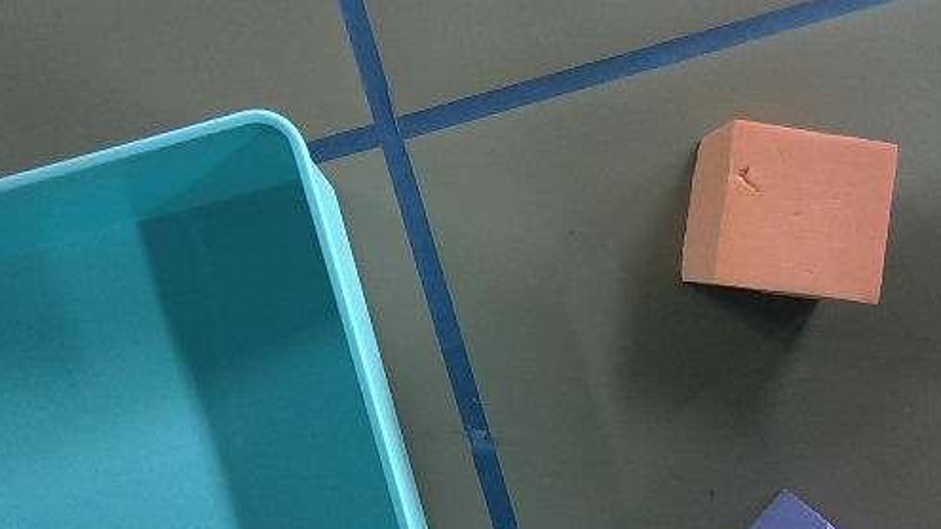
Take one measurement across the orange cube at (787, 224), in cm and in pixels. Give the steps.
Physical span ≈ 6.0 cm
Edge pixels: (779, 292), (800, 130)
Span in pixels = √((800 − 779)² + (292 − 130)²) = 163 px
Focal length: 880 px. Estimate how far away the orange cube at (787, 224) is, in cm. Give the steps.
Distance from the camera = focal length × physical span / span in pixels = 880 × 6.0 / 163 = 32.4 cm
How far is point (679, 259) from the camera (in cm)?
38.0
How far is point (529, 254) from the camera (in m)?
0.376
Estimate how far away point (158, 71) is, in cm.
36.5
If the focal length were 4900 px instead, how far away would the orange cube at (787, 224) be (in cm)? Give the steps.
Distance from the camera = focal length × physical span / span in pixels = 4900 × 6.0 / 163 = 180.4 cm
